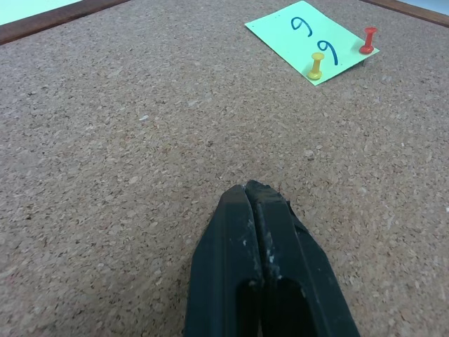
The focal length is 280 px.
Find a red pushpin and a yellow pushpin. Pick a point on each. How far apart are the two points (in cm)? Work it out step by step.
Red pushpin: pixel (368, 41), depth ≈ 16.5 cm
Yellow pushpin: pixel (316, 67), depth ≈ 15.4 cm
Gap across the image ≈ 4.1 cm
Depth gap = 16.5 - 15.4 = 1.1 cm
Straight-line distance = √(gap across the image² + depth gap²) = √(4.1² + 1.1²) = 4.2 cm
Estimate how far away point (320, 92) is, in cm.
15.1
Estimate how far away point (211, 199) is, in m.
0.104
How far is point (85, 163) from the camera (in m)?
0.111
